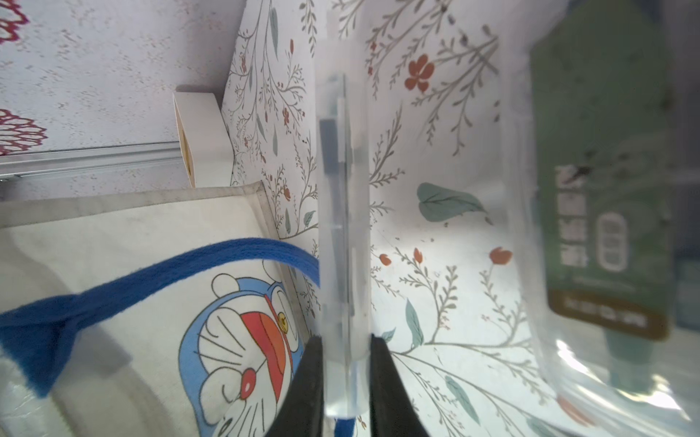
Prompt: camera to the surface at column 199, row 22 distance pls
Answer in a sentence.
Response: The depth is 30.0 centimeters.

Prompt: hey which is further back, the surface at column 281, row 113 or the surface at column 536, row 383
Answer in a sentence.
Response: That's the surface at column 281, row 113.

Prompt: Now determine: the surface at column 569, row 182 or the surface at column 102, row 116, which is farther from the camera? Answer in a sentence.
Response: The surface at column 102, row 116 is the farther one.

Prompt: Pick the farther one: the surface at column 511, row 317 or the surface at column 362, row 23. Answer in a sentence.
Response: My answer is the surface at column 362, row 23.

Prompt: Find the real distance, not the image one, between the surface at column 511, row 317 and the surface at column 102, row 116. Tell me briefly.
Response: Roughly 60.5 centimeters.

Prompt: Find the distance between the surface at column 362, row 23 and the surface at column 536, row 383. Tell me briefly.
Response: Just about 17.3 centimeters.

